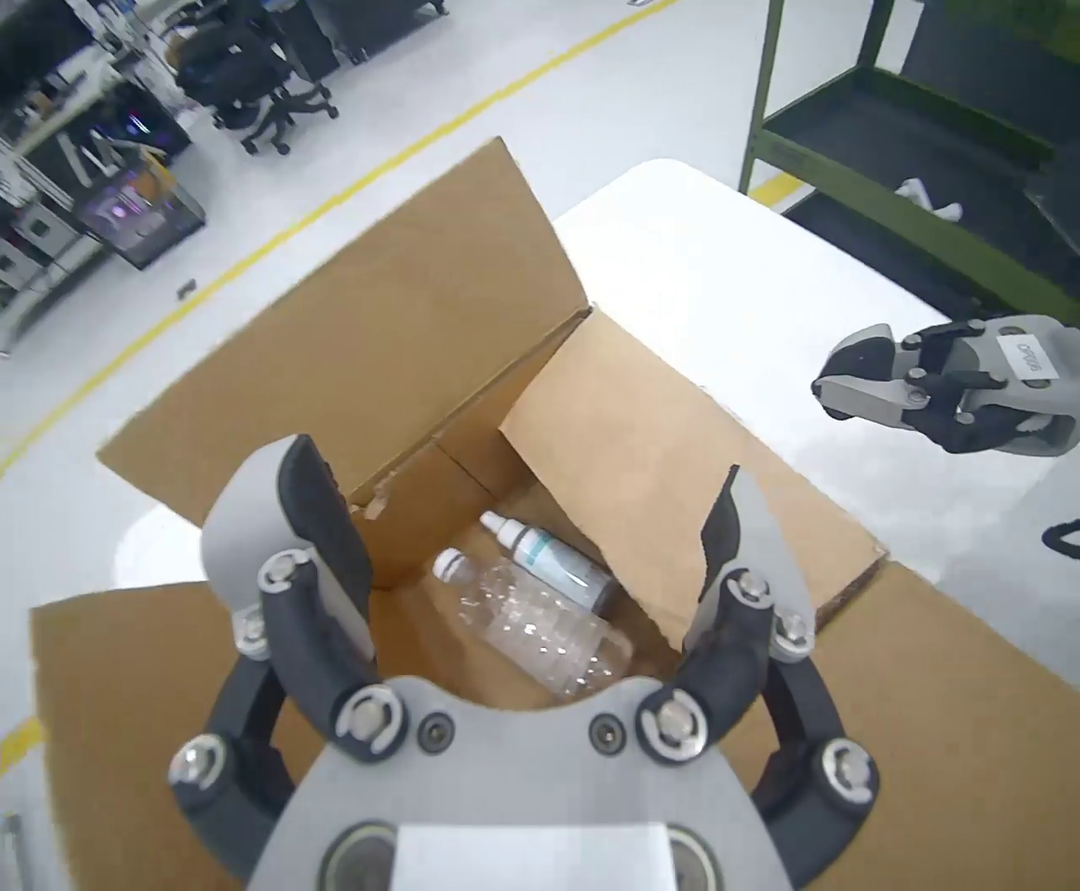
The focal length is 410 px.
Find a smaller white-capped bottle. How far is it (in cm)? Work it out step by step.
Pixel: (552, 560)
Opposite edges: (481, 515), (609, 598)
Span in the image = sqrt((609 - 481)^2 + (598 - 515)^2) = 153 px
Real span: about 14.0 cm
Distance from the camera = focal length * real span / span in the image = 410 * 14.0 / 153 = 37.5 cm
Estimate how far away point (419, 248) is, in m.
0.24
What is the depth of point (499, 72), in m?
2.08
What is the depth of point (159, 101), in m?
2.52
